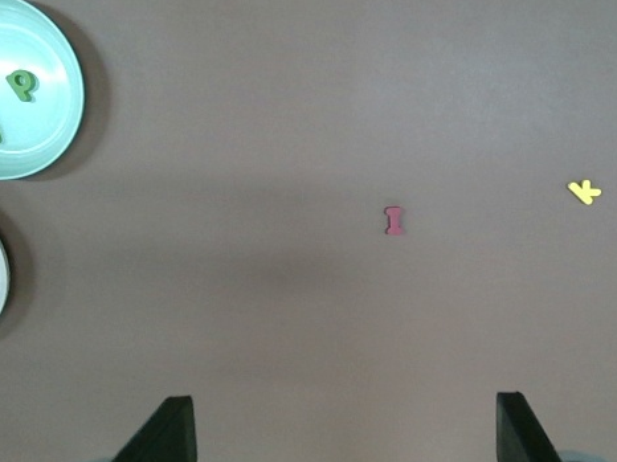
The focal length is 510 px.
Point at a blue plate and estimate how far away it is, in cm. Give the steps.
Pixel: (3, 36)
Edge pixels: (19, 0), (19, 176)
Size in the image = 176 - 0 = 176 px
Physical size: about 18.7 cm
Distance from the camera = focal length * physical size / size in the image = 510 * 18.7 / 176 = 54.2 cm
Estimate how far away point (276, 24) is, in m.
0.559
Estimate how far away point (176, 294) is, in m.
0.609
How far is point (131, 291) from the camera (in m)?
0.608
